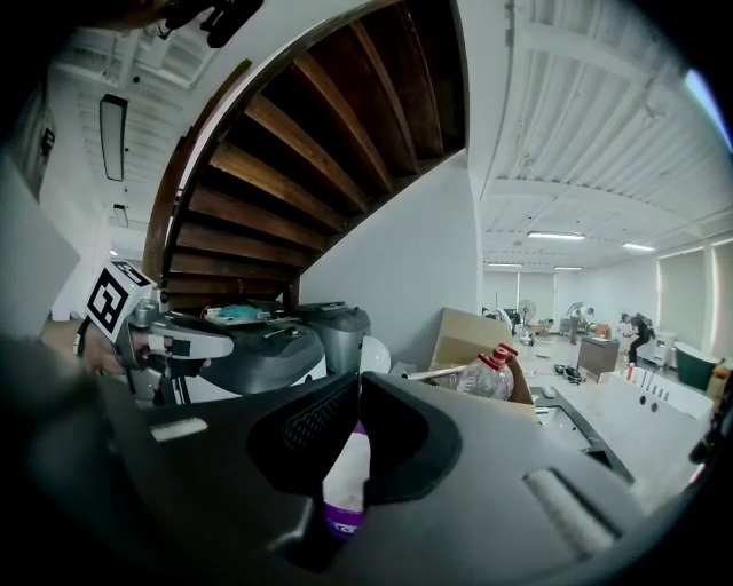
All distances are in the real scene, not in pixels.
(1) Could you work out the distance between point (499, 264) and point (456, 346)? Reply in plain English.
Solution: The distance from point (499, 264) to point (456, 346) is 5.09m.
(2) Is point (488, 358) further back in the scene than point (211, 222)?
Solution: nope
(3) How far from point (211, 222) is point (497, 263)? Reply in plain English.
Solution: Going straight from point (497, 263) to point (211, 222) covers 6.25m.
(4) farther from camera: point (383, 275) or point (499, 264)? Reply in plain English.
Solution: Between point (383, 275) and point (499, 264), the one lying at greater depth is point (499, 264).
